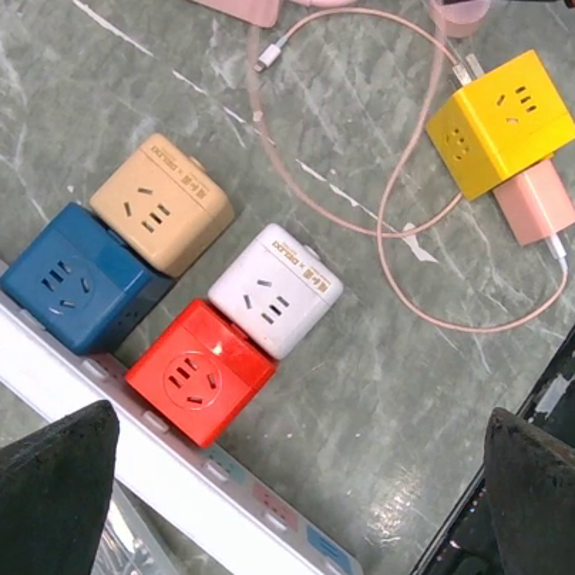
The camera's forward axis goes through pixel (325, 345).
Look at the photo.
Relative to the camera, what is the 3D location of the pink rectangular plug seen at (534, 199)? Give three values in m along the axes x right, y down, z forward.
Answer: [0.125, -0.087, 0.367]
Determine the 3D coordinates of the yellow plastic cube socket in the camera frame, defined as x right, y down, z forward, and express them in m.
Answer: [0.101, -0.127, 0.353]
